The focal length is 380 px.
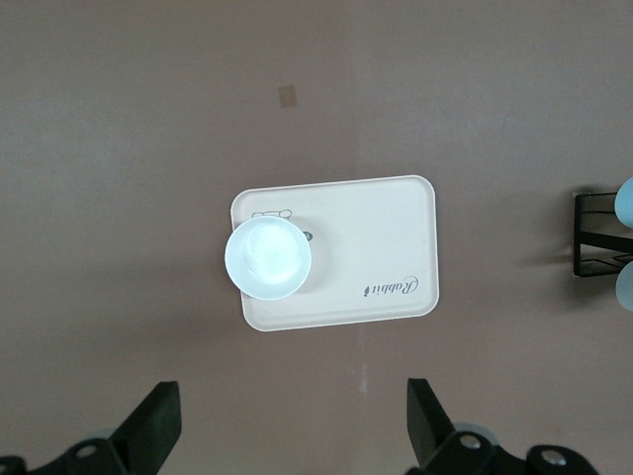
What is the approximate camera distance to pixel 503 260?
1.981 ft

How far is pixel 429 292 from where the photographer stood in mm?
604

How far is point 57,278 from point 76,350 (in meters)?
0.12

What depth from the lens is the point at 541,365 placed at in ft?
2.07

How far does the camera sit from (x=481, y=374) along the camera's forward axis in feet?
2.07

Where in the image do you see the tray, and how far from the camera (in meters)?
(387,247), 0.592 meters

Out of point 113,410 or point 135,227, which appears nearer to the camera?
point 135,227

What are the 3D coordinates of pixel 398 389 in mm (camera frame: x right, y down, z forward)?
(129, 242, 628)

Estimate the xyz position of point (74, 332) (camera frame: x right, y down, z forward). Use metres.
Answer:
(-0.384, 0.143, 0.596)

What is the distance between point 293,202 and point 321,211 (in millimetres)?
45

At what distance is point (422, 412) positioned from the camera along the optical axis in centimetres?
12.4

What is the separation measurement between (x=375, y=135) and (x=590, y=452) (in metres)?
0.66

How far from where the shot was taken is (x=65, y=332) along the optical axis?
595 mm

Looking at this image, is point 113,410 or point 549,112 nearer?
point 549,112

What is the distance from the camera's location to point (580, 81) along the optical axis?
1.858ft

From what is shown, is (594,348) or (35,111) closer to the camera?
(35,111)

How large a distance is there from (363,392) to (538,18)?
625 millimetres

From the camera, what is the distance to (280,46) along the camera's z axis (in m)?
0.54
